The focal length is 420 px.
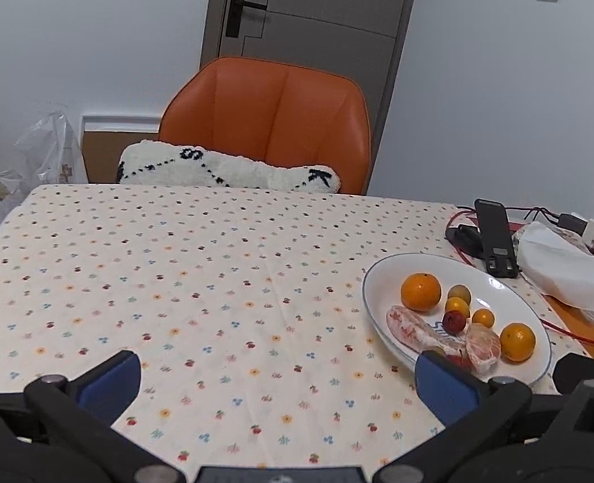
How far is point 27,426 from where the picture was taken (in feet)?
0.252

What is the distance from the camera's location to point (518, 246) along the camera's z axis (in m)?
0.551

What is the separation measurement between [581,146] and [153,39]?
1557mm

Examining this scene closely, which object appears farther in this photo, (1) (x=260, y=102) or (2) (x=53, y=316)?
(1) (x=260, y=102)

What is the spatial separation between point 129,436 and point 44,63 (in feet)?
5.608

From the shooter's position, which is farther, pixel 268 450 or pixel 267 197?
pixel 267 197

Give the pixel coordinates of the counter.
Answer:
[183,285]

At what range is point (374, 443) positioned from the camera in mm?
278

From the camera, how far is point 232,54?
1.596 m

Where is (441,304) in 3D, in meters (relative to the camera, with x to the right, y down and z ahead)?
(0.159, 0.068, 0.438)

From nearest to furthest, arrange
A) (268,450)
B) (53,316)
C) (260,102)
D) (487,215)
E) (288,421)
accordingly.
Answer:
(268,450) → (288,421) → (53,316) → (487,215) → (260,102)

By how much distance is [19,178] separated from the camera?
1.443m

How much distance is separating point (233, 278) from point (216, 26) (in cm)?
144.5

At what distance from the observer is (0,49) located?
1280 mm

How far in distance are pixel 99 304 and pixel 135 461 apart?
32.5 cm

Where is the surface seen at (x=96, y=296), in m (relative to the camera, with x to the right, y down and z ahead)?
(-0.187, 0.050, 0.356)

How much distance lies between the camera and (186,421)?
26.6cm

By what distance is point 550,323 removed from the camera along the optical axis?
0.439 m
